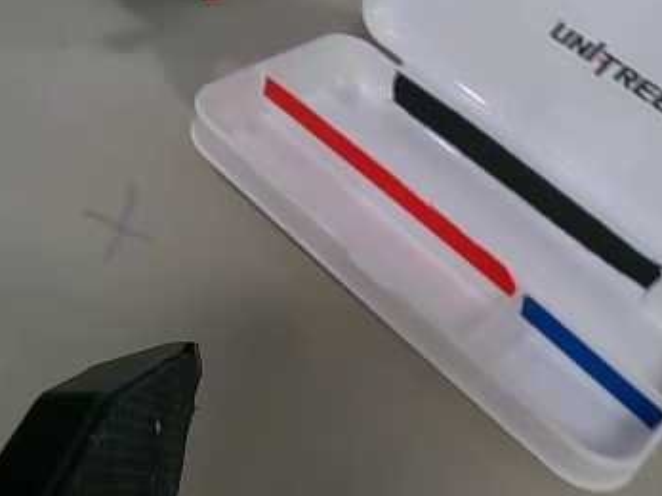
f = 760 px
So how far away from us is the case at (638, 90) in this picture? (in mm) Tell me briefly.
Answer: Maybe 277 mm.
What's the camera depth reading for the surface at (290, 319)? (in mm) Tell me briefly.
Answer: That's 239 mm.
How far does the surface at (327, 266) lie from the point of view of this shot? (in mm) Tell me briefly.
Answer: About 254 mm.
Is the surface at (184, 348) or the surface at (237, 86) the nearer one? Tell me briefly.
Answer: It's the surface at (184, 348).
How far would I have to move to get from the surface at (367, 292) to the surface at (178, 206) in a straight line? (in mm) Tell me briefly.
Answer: I get 73 mm.
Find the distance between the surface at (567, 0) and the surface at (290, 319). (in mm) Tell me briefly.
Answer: ~162 mm
